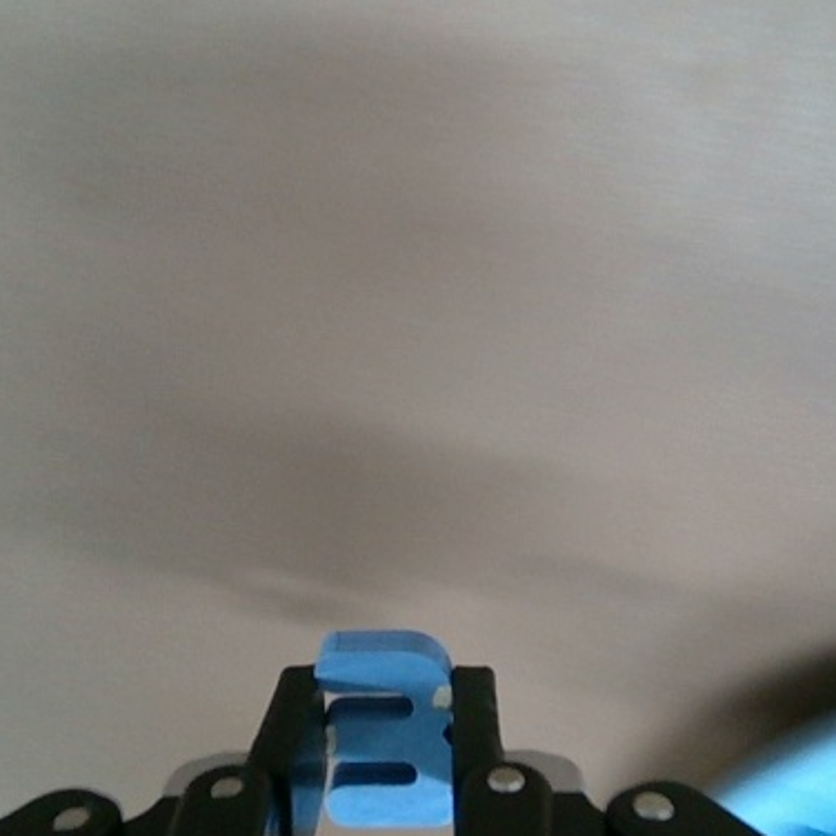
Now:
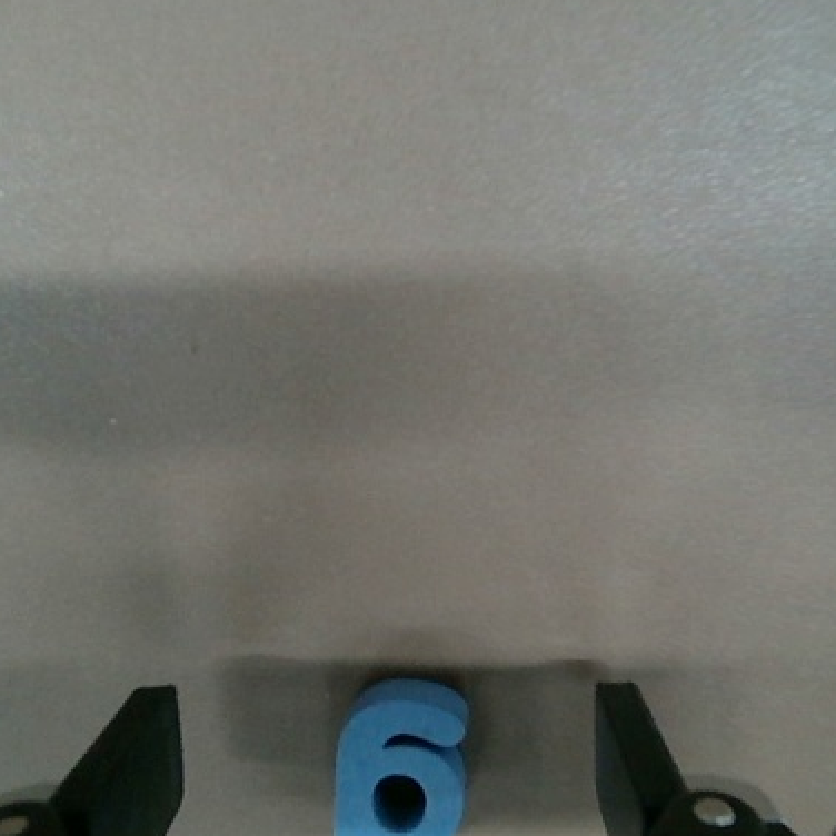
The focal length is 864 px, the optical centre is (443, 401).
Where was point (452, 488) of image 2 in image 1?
out of view
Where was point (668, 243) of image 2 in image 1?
[88, 367]
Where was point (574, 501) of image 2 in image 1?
[4, 516]
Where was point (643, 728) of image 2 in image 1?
on the gripper
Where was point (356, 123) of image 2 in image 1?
out of view
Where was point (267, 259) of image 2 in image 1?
out of view
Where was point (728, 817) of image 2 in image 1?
on the gripper
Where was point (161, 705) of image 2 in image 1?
on the gripper
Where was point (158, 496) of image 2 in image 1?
out of view
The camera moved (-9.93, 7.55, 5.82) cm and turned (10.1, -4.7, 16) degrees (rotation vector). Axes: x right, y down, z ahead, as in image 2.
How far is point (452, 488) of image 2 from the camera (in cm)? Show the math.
In image 1: out of view, so can't triangulate
Depth by eye ≈ 15.6 cm
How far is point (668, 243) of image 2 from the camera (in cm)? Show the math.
In image 1: (88, 367)
Lens distortion: small
Corrected for the turn = (88, 367) rotated by (-10.1, 4.7, -16) degrees = (187, 606)
Parallax in x = 187 - 668 = -481 px
Pixels from centre = 187 - 443 = -256 px
Depth = (focal length · move right - pixels from centre · move ahead) / parallax = (864 · (-9.93) - (-256) · 5.82) / (-481) = (-8579.52 - (-1489.92)) / (-481) = -7089.6 / (-481) = 14.7 cm
